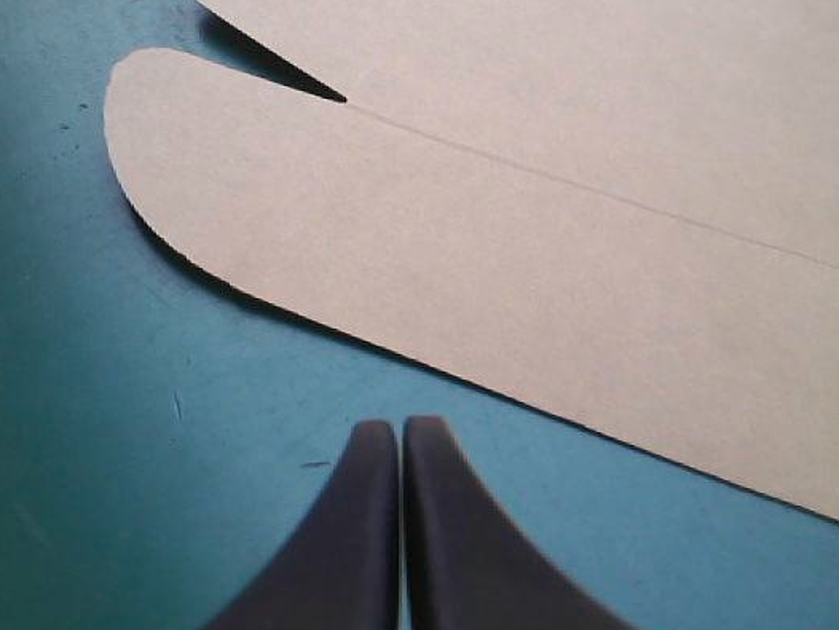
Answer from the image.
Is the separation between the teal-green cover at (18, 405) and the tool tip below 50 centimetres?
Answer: Yes
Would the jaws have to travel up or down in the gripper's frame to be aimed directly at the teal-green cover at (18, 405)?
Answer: Down
